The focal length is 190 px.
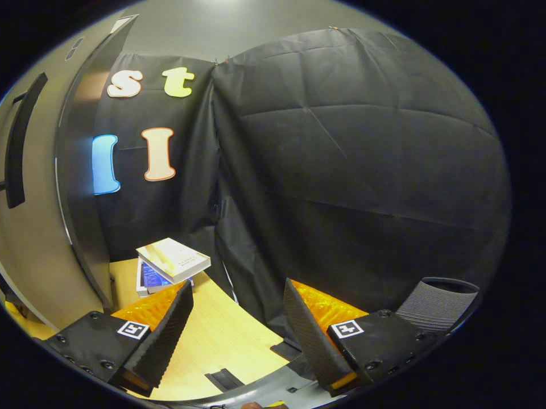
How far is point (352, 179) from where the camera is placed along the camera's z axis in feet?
1.66

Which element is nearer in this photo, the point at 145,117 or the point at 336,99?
the point at 336,99

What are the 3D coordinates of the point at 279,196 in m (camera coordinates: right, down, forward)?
(0.026, -0.036, 0.689)

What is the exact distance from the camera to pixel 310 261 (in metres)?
0.66

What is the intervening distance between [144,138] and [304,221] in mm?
805

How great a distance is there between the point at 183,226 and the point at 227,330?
0.65 metres

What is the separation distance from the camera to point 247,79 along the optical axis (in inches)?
25.07

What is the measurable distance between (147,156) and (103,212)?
35.5 cm

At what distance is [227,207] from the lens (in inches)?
36.08

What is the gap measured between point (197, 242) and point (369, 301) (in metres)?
0.90

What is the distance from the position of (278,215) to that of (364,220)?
33.3 centimetres

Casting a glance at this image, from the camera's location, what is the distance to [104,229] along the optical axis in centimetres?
50.0

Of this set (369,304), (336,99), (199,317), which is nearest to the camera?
(199,317)

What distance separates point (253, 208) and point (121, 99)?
88.8 centimetres

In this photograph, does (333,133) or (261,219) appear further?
(261,219)

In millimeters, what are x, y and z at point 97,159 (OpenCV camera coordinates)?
(-670, -216, 430)

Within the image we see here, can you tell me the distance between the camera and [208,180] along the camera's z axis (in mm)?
884

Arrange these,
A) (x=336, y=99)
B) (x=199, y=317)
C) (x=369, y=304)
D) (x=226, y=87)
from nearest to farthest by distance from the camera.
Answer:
1. (x=199, y=317)
2. (x=336, y=99)
3. (x=369, y=304)
4. (x=226, y=87)

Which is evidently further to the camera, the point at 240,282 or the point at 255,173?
the point at 240,282

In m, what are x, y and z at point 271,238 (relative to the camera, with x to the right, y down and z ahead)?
(-0.006, 0.164, 0.759)

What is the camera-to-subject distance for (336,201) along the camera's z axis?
553 mm

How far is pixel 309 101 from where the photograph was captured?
510 millimetres

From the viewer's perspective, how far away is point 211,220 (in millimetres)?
928
